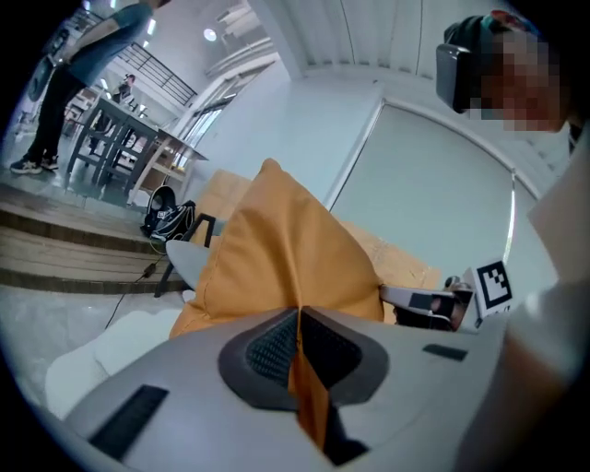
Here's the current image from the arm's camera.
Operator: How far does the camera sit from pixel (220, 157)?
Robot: 1426 millimeters.
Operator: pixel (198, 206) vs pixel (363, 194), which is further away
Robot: Pixel (198, 206).
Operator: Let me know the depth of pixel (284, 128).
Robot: 1175 millimeters.
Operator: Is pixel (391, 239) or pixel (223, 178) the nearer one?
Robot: Pixel (391, 239).
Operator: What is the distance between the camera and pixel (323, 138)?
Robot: 1003 millimeters.
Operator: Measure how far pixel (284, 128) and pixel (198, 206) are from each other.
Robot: 1153 millimeters.
